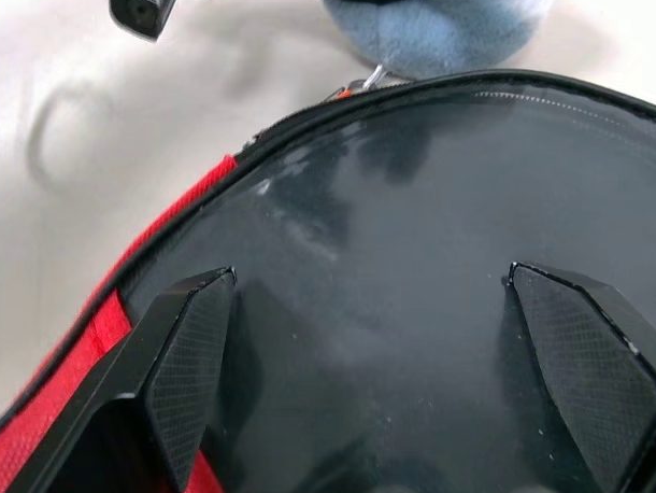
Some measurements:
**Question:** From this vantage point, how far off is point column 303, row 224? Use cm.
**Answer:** It's roughly 11 cm from the lens.

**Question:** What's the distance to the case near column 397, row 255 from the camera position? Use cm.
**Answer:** About 11 cm from the camera.

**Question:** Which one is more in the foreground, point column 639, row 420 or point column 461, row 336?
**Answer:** I'd say point column 639, row 420.

